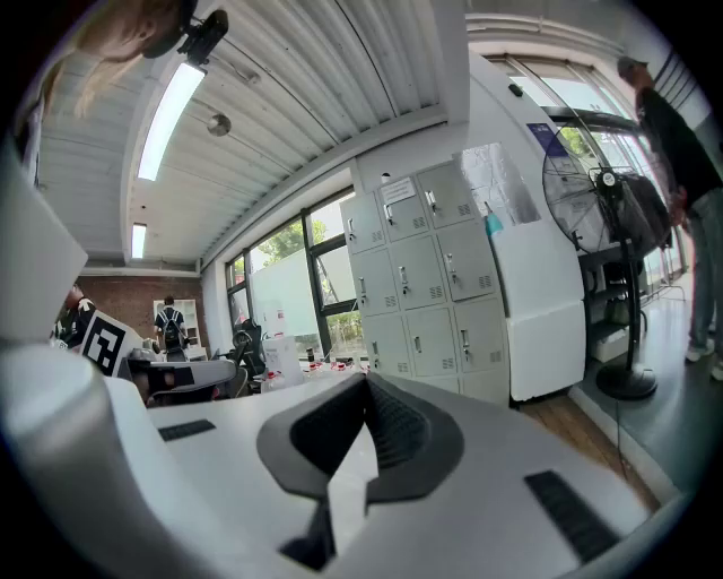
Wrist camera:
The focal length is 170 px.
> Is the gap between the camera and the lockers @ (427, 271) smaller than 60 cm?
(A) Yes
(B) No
(B)
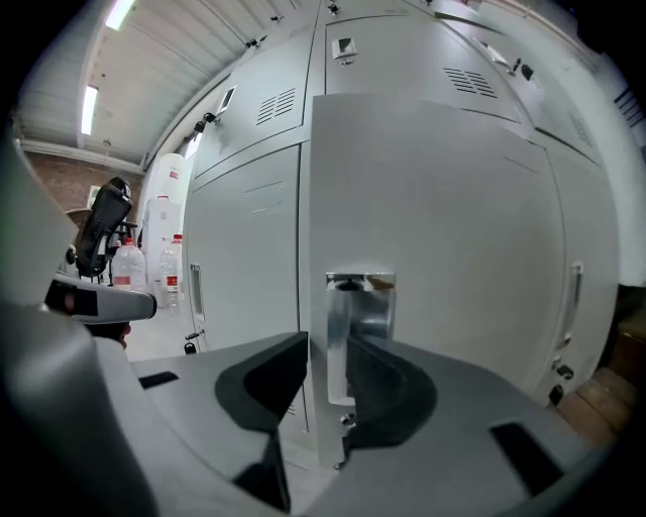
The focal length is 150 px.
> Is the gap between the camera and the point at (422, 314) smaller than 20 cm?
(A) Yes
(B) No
(A)
